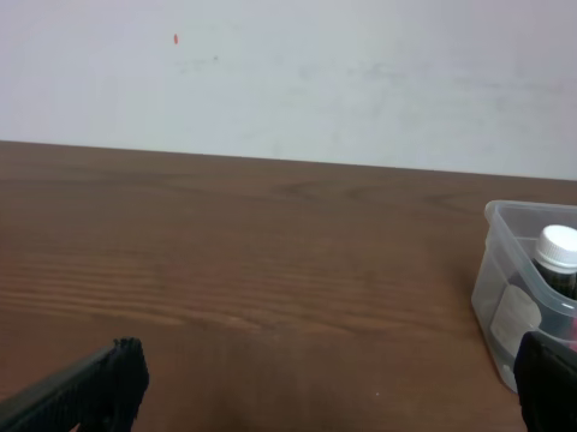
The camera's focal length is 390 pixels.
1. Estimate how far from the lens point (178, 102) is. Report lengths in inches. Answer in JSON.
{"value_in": 22.8}
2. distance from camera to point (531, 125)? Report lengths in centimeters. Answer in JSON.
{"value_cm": 54.8}
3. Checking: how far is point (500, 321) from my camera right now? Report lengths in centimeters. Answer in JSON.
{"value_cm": 28.3}
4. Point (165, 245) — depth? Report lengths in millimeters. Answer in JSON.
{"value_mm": 417}
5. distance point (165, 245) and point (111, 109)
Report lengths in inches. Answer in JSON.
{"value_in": 11.4}
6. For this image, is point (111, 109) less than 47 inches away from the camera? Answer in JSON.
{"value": true}
